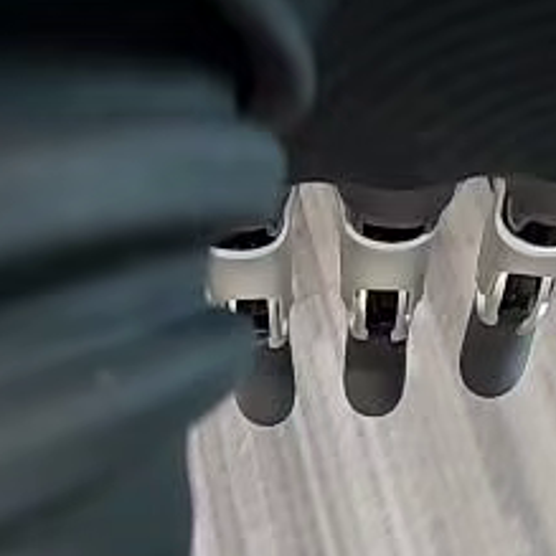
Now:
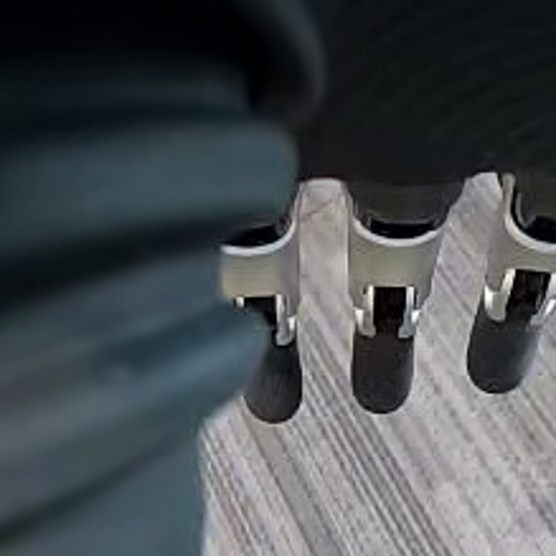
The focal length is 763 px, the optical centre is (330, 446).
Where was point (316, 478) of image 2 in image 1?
[255, 555]
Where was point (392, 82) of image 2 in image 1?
on the gripper
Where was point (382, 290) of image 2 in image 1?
on the gripper
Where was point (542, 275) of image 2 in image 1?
on the gripper
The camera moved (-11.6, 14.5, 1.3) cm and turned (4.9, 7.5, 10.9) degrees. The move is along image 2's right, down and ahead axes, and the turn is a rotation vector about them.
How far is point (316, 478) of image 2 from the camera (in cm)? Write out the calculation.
Same point in image 1: (255, 555)
Lens distortion: small
Without the rotation = (255, 555) rotated by (-4.9, -7.5, -10.9) degrees = (180, 648)
Disparity in y = 648 - 478 = 170 px
Pixels from centre = 648 - 446 = 202 px
Depth = (focal length * move down - pixels from centre * move ahead) / disparity = (763 * 14.5 - 202 * 1.3) / 170 = (11063.5 - 262.6) / 170 = 10800.9 / 170 = 63.5 cm
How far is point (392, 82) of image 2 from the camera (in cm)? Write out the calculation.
Same point in image 1: it moves with the camera, so can't triangulate
Estimated depth ≈ 6.5 cm
